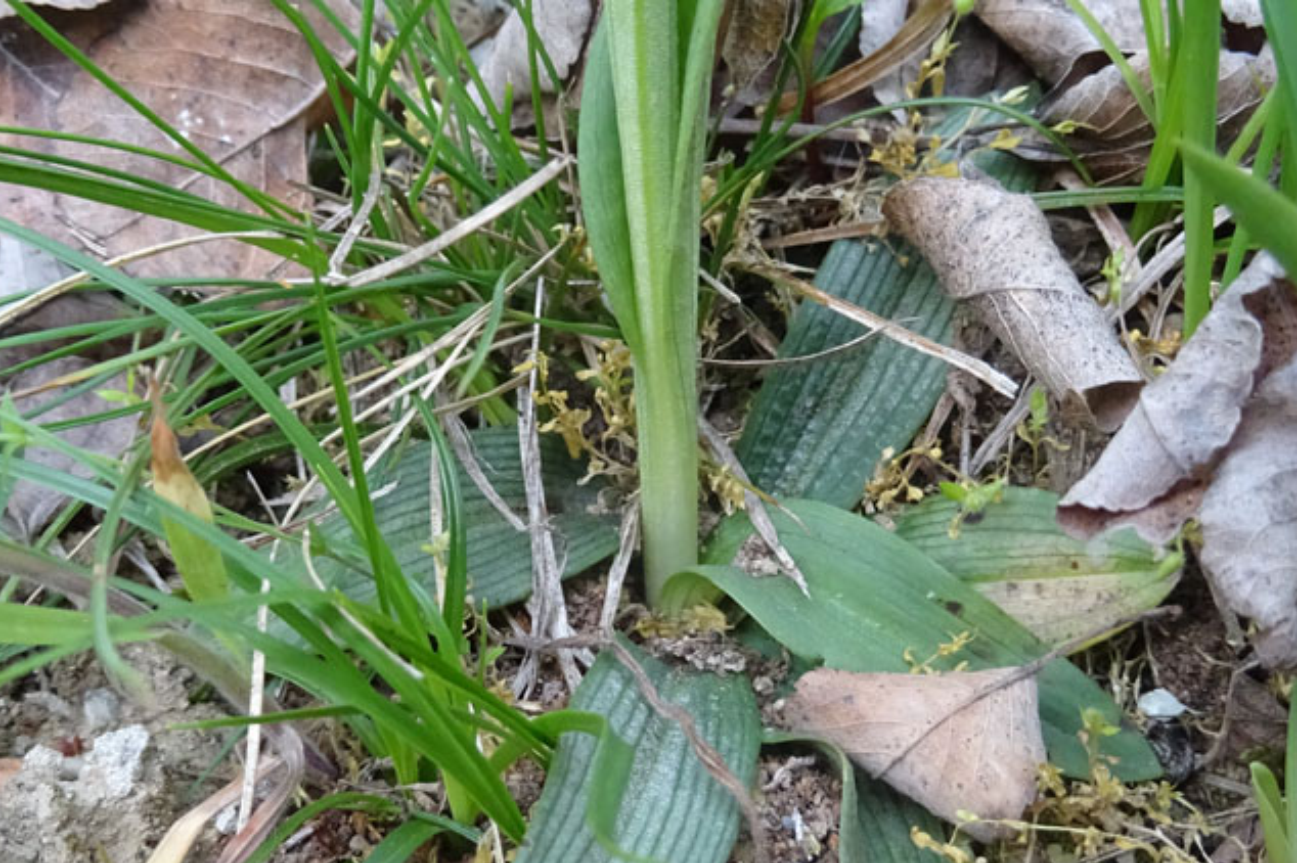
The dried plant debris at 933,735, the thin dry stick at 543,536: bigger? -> The thin dry stick, at its longest.
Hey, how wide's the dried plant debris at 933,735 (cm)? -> 1.8 cm or so.
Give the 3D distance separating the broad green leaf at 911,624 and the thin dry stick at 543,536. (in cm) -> About 6.0 cm apart.
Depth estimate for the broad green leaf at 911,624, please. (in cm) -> That's 22.6 cm.
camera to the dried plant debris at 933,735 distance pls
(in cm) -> That's 21.2 cm.
